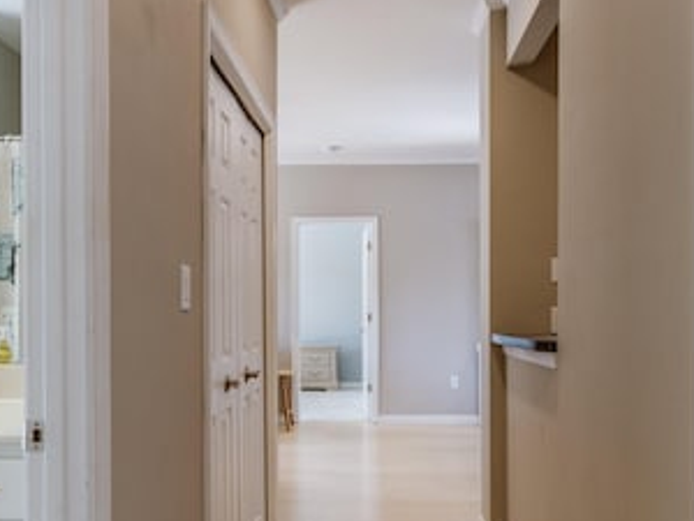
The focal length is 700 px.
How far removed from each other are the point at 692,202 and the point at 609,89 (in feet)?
2.07

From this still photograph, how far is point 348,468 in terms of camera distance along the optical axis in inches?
199

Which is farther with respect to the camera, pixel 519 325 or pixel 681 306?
pixel 519 325

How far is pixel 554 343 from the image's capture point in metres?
2.32

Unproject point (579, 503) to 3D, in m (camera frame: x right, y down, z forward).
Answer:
(0.70, 0.73, 2.01)

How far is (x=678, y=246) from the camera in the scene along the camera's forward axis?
1.35 meters

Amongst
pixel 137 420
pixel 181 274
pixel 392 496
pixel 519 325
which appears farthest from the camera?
pixel 392 496

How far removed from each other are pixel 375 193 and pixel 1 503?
6.10 meters

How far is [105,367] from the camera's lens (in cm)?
132

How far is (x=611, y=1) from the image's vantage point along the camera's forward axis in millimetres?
1844

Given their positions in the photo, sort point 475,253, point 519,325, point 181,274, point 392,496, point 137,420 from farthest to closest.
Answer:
point 475,253, point 392,496, point 519,325, point 181,274, point 137,420

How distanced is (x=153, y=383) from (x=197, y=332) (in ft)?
1.35

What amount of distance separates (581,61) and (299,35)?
2.30 m

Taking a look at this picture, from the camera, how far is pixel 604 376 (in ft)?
5.92

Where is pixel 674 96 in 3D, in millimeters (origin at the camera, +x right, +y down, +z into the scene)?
(648, -319, 1399)

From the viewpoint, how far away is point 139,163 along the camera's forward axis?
1.58m

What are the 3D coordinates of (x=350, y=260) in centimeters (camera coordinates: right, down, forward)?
(7, 4, 1109)

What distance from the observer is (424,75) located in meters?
4.73

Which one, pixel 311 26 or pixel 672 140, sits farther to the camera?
pixel 311 26

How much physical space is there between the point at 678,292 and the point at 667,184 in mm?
230

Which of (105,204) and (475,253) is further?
(475,253)

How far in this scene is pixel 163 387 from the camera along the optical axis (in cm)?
170

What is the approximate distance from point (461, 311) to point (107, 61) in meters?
6.08
